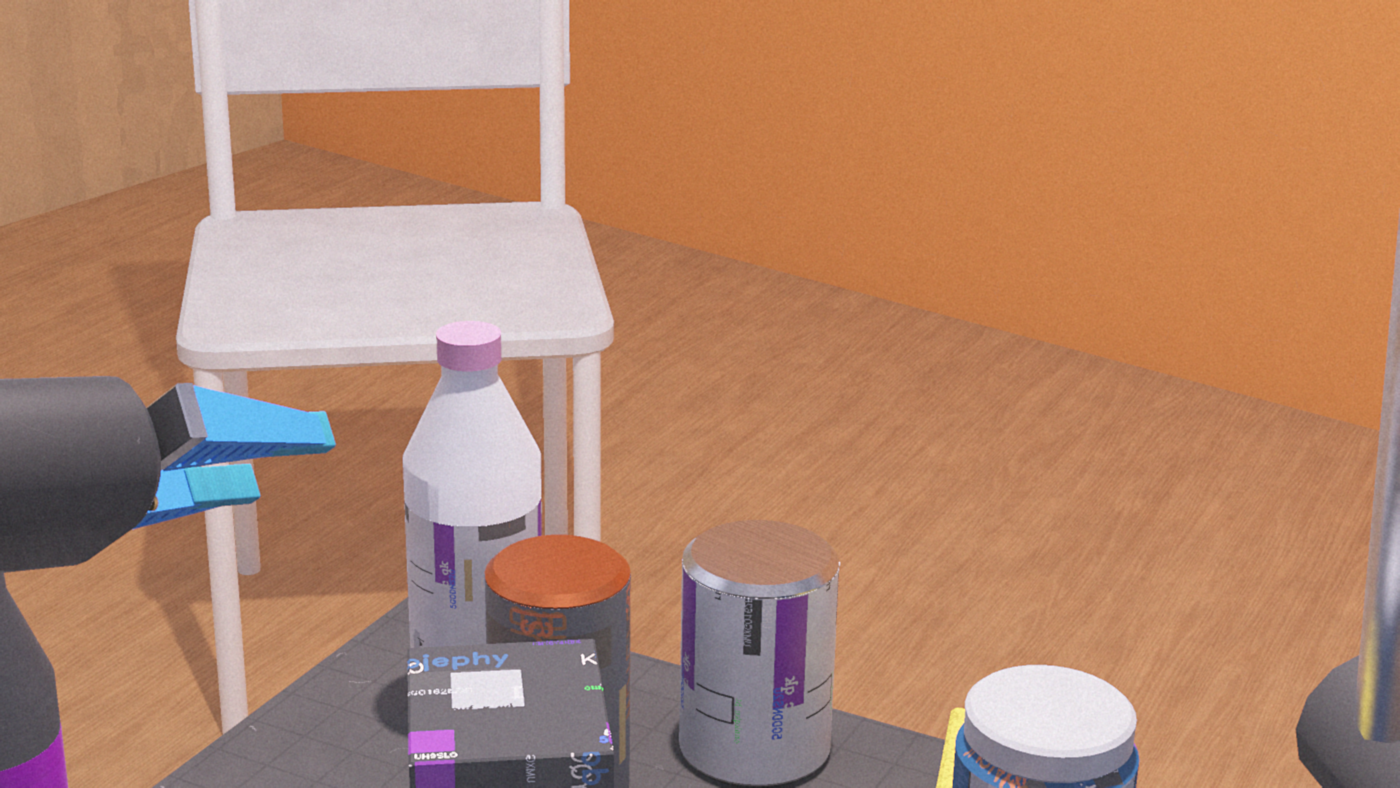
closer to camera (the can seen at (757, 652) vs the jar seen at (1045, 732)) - the jar
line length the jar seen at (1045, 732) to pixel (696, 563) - 22.2 centimetres
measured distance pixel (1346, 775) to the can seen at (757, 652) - 27.1 centimetres
